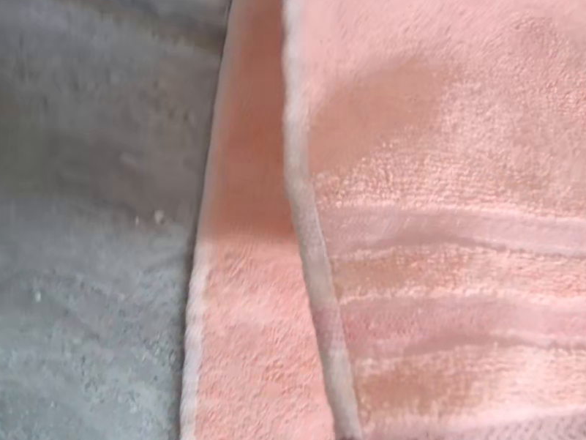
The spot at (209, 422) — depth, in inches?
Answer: 8 in
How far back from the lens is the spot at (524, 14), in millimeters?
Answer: 197 mm
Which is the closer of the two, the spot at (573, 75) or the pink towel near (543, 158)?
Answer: the pink towel near (543, 158)
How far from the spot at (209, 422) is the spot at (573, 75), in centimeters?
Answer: 19 cm
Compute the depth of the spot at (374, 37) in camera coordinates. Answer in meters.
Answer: 0.18 m
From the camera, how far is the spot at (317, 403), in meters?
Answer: 0.21 m
